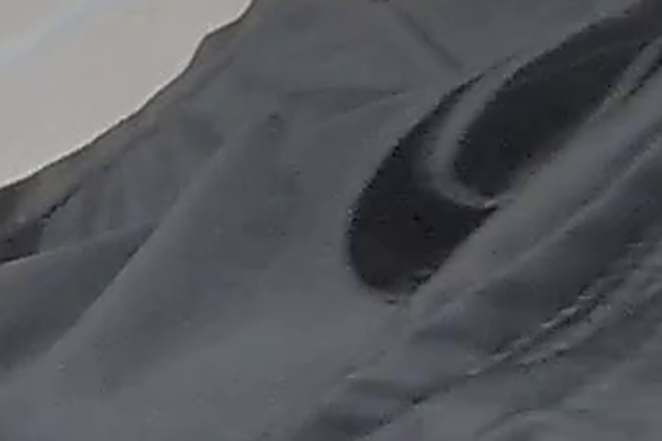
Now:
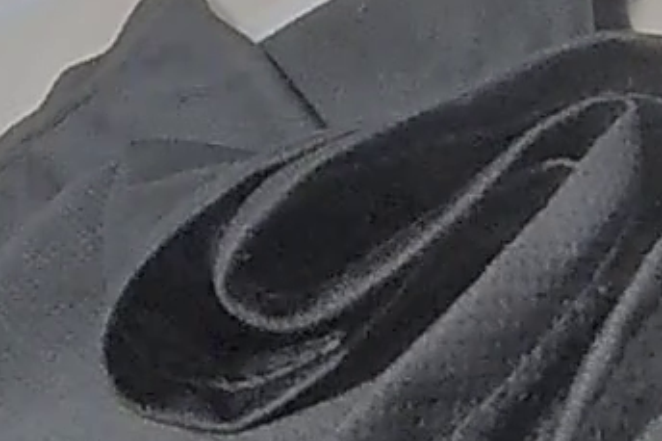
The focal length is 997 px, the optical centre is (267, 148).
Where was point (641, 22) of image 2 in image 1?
out of view
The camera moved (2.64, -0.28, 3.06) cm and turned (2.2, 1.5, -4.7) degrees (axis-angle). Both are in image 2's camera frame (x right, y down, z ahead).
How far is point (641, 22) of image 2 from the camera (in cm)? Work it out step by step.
Match in image 1: out of view, so can't triangulate
Estimated depth ≈ 17.7 cm
